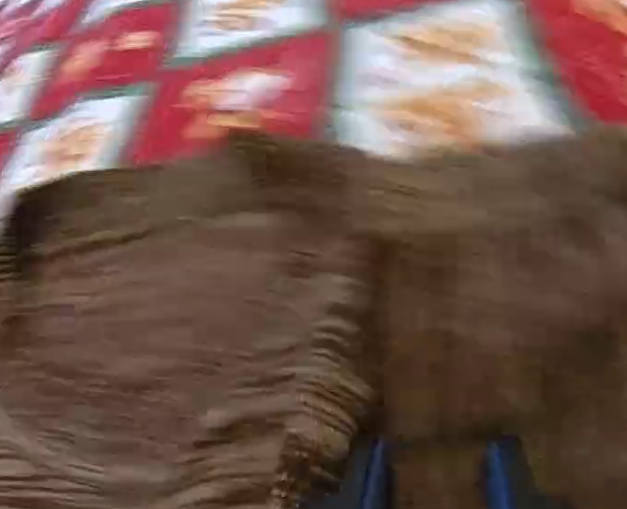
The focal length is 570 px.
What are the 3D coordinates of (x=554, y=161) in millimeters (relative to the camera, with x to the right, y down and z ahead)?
(65, -27, 144)

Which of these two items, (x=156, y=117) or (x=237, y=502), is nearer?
(x=237, y=502)

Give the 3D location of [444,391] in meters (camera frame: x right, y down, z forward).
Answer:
(0.029, 0.030, 0.120)

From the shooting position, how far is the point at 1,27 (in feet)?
1.66

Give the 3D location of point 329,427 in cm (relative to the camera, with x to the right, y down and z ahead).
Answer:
(0.3, 3.8, 12.2)

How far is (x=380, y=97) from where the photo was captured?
0.715 feet

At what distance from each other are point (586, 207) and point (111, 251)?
14.9cm

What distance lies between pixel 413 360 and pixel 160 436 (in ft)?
0.22

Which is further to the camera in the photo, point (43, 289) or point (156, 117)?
point (156, 117)

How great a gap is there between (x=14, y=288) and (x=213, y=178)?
0.09 meters

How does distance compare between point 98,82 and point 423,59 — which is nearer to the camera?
point 423,59

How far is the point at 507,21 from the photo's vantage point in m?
0.23

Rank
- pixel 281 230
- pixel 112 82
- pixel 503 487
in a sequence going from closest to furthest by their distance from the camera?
pixel 503 487
pixel 281 230
pixel 112 82

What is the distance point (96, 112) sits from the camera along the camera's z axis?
283 millimetres

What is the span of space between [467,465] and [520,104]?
0.14 m

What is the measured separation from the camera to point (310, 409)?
0.414 feet

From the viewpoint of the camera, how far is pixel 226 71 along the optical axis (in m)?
0.27

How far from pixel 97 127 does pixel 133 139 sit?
0.114 ft

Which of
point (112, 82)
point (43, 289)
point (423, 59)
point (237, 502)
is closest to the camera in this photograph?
point (237, 502)

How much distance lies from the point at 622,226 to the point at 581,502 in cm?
6.7

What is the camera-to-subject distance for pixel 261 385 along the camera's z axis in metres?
0.14

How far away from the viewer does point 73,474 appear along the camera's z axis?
5.44 inches

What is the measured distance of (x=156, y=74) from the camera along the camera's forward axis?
0.948 ft
